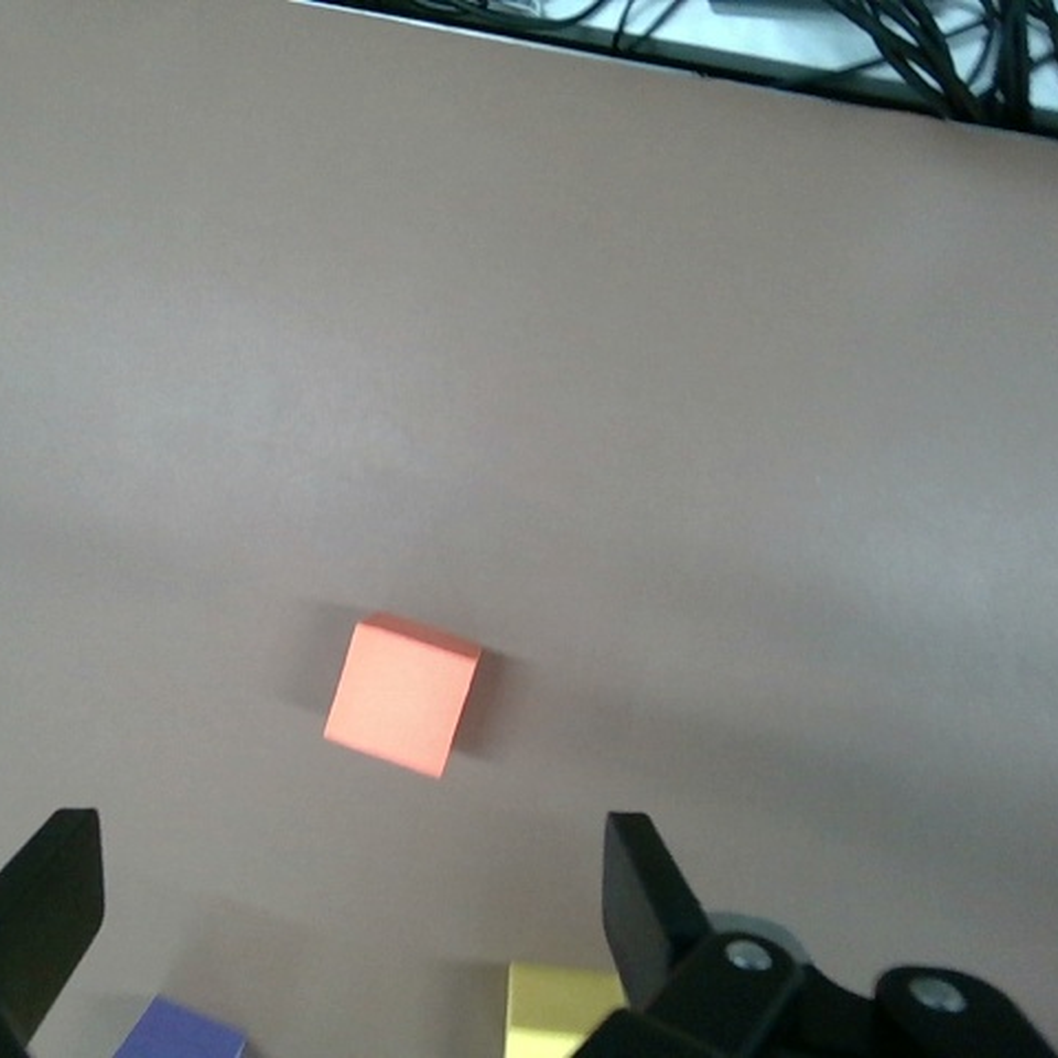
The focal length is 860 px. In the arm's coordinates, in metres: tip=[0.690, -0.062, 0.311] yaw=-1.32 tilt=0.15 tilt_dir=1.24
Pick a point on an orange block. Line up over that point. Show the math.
Orange block: pixel (406, 677)
Spot straight below the gripper: (454, 662)
Error right in the picture: about -0.024 m
Error up in the picture: about -0.007 m
Picture right, in the arm's axes = (cos(yaw), sin(yaw)) = (cos(-1.32), sin(-1.32)) = (0.248, -0.969)
Picture up, in the arm's axes = (-sin(yaw), cos(yaw)) = (0.969, 0.248)
Move = error right * picture right + error up * picture up = -0.024 * (0.248, -0.969) + (-0.007) * (0.969, 0.248) = (-0.013, 0.022) m
Goal = tip + move = (0.690, -0.062) + (-0.013, 0.022) = (0.677, -0.040) m
Length of the move = sqrt((-0.013)^2 + 0.022^2) = 0.026 m
Lined up before the move (within 0.02 m)? 0.026 >= 0.02, so no
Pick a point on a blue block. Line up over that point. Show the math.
Blue block: pixel (170, 1023)
Spot straight below the gripper: (454, 662)
Error right in the picture: about -0.173 m
Error up in the picture: about -0.219 m
Picture right, in the arm's axes = (cos(yaw), sin(yaw)) = (cos(-1.32), sin(-1.32)) = (0.248, -0.969)
Picture up, in the arm's axes = (-sin(yaw), cos(yaw)) = (0.969, 0.248)
Move = error right * picture right + error up * picture up = -0.173 * (0.248, -0.969) + (-0.219) * (0.969, 0.248) = (-0.255, 0.113) m
Goal = tip + move = (0.690, -0.062) + (-0.255, 0.113) = (0.435, 0.051) m
Length of the move = sqrt((-0.255)^2 + 0.113^2) = 0.279 m
Lined up before the move (within 0.02 m)? 0.279 >= 0.02, so no
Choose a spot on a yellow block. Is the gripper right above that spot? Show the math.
Yellow block: pixel (558, 1003)
Spot straight below the gripper: (454, 662)
Error right in the picture: about 0.049 m
Error up in the picture: about -0.185 m
Picture right, in the arm's axes = (cos(yaw), sin(yaw)) = (cos(-1.32), sin(-1.32)) = (0.248, -0.969)
Picture up, in the arm's axes = (-sin(yaw), cos(yaw)) = (0.969, 0.248)
Move = error right * picture right + error up * picture up = 0.049 * (0.248, -0.969) + (-0.185) * (0.969, 0.248) = (-0.167, -0.093) m
Goal = tip + move = (0.690, -0.062) + (-0.167, -0.093) = (0.523, -0.155) m
Length of the move = sqrt((-0.167)^2 + (-0.093)^2) = 0.191 m
Lined up (within 0.02 m)? 0.191 >= 0.02, so no
